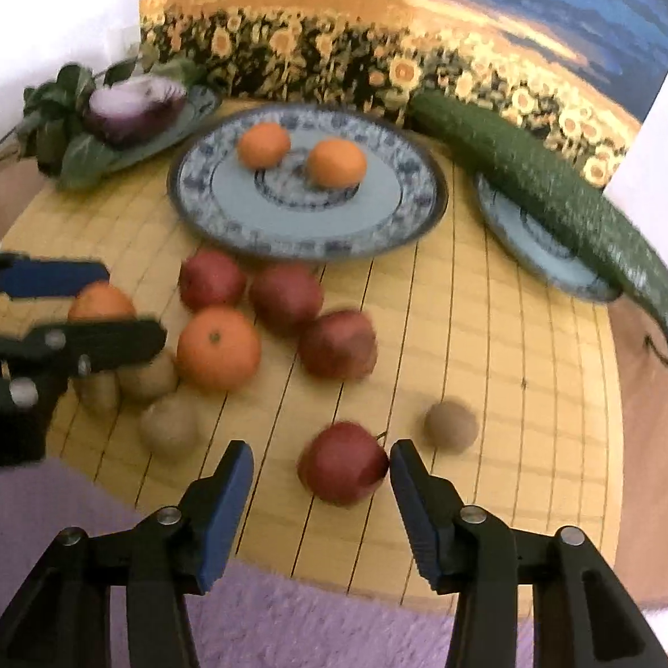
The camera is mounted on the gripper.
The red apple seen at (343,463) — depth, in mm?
About 110 millimetres.

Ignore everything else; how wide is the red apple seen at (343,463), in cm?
About 2.9 centimetres.

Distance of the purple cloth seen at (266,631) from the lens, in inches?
About 4.0 inches.

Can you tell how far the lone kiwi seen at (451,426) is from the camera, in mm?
About 133 millimetres.

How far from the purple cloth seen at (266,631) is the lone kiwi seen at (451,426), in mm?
About 111 millimetres.

